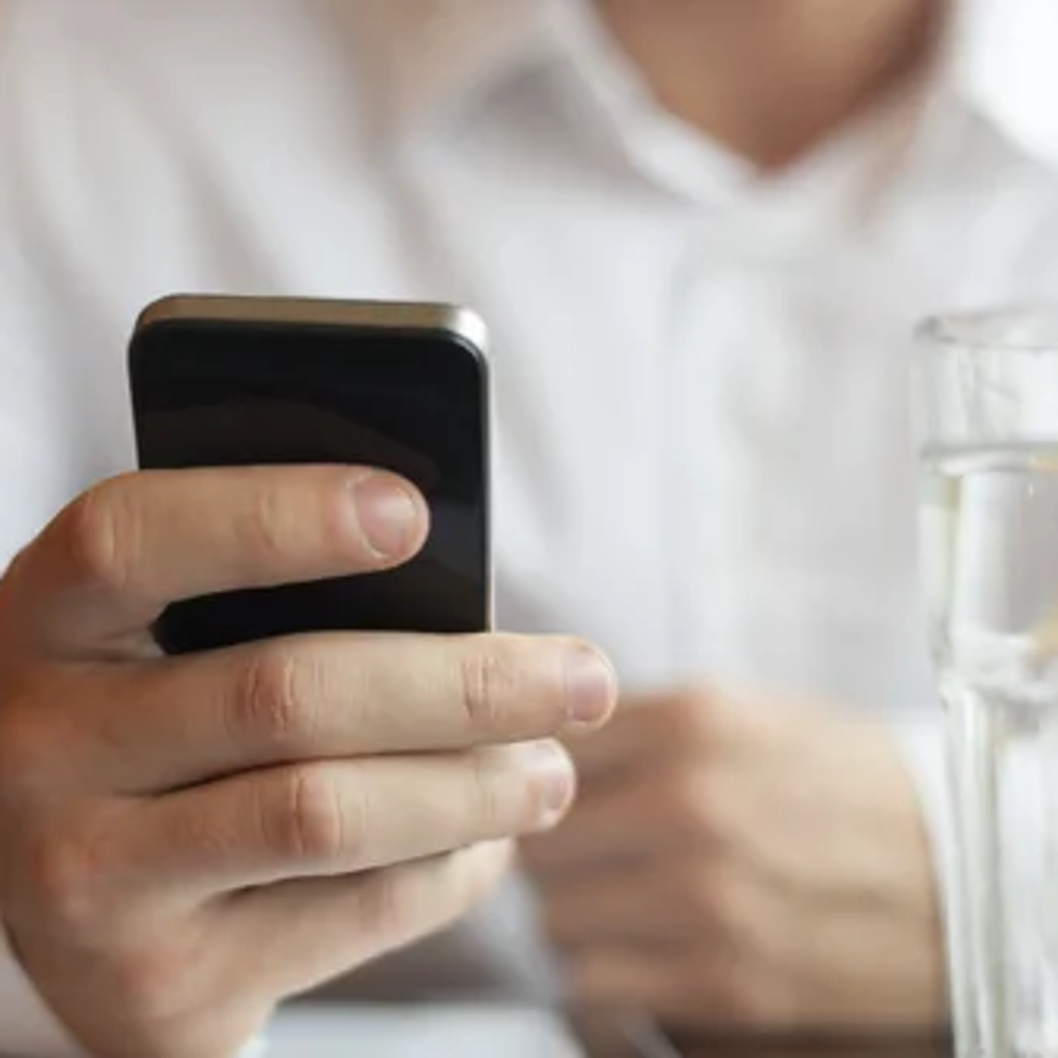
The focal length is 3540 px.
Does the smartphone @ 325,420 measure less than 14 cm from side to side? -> Yep
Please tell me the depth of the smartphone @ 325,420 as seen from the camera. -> 55.7 cm
